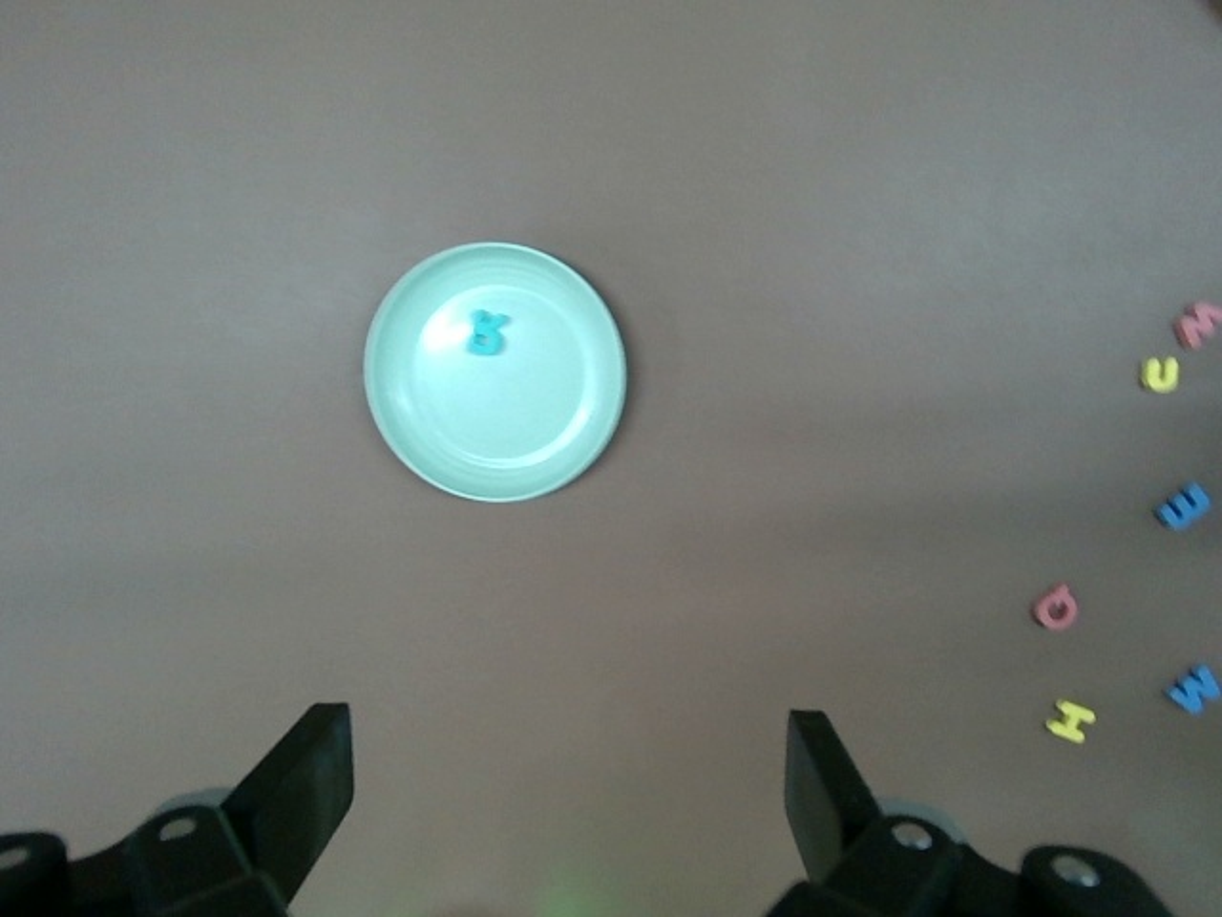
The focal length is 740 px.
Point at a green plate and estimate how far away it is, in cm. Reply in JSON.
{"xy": [573, 411], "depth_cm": 59.3}
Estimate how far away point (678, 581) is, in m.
0.628
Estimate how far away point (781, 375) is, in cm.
59.9
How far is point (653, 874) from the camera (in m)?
0.677
